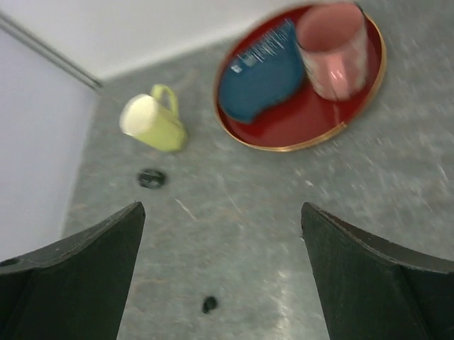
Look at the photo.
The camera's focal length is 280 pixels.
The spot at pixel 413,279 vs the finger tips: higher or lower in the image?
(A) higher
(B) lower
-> (B) lower
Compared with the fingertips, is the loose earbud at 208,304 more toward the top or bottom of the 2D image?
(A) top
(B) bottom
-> (B) bottom
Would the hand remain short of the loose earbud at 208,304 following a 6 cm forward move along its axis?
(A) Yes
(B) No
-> (B) No
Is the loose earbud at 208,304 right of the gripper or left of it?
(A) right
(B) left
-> (B) left
